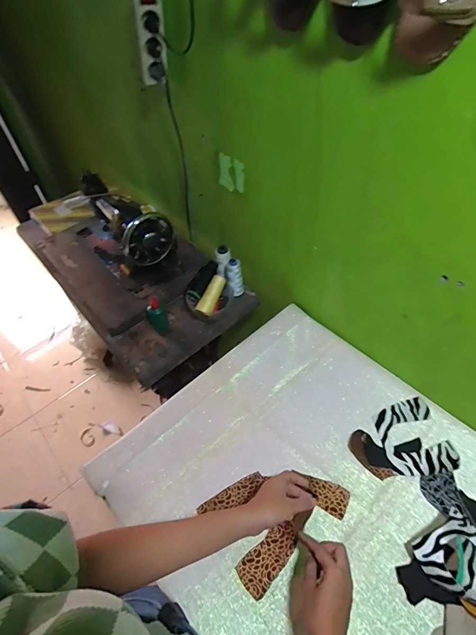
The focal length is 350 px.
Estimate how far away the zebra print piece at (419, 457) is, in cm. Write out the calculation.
Endpoints: (374, 444), (452, 444)
True size: about 15.3 cm
Size in the image = 452 - 374 = 78 px
Distance = focal length * true size / size in the image = 350 * 15.3 / 78 = 68.7 cm
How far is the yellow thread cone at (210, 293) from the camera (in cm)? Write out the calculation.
Endpoints: (223, 277), (202, 314)
True size: about 11.0 cm
Size in the image = sqrt((223 - 202)^2 + (314 - 277)^2) = 43 px
Distance = focal length * true size / size in the image = 350 * 11.0 / 43 = 89.5 cm
